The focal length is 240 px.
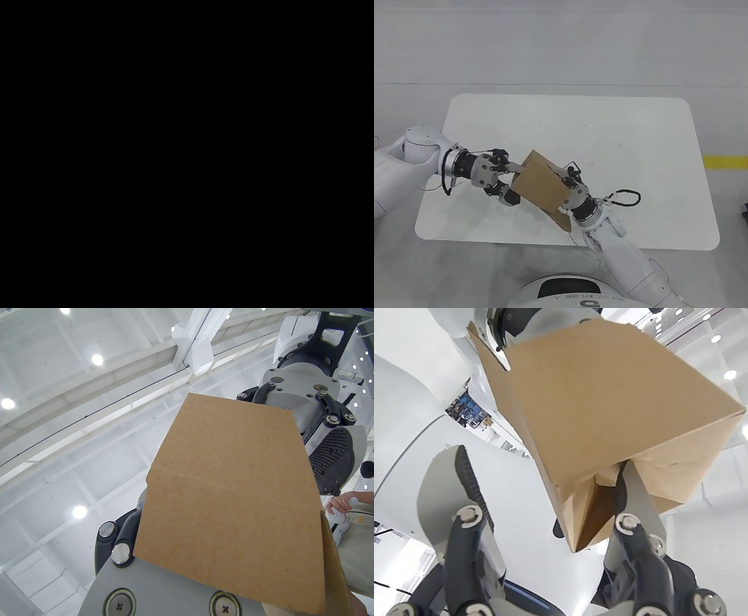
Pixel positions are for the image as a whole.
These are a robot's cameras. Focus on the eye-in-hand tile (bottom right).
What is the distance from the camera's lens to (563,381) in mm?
118

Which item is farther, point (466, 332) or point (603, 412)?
point (466, 332)

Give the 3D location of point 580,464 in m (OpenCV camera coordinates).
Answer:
(0.007, 0.001, 0.088)

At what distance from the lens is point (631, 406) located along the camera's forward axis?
10.5 cm

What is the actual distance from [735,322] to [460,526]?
8.72m

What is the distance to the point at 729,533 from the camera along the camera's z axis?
3.54 m

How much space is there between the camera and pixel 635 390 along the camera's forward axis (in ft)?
0.36

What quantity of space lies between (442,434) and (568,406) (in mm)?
331

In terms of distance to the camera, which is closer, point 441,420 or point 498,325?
point 498,325

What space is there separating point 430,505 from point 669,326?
961.4cm

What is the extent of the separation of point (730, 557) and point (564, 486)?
4.30 m

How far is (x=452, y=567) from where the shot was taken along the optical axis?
72 millimetres

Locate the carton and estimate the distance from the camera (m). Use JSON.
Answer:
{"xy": [610, 397], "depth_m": 0.108}

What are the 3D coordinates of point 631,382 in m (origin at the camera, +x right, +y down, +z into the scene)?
(0.034, -0.038, 0.114)

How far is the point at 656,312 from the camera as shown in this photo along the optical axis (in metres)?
2.21

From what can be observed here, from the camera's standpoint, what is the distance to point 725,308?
6.87 metres

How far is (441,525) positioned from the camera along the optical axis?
0.298ft

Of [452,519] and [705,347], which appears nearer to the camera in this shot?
[452,519]
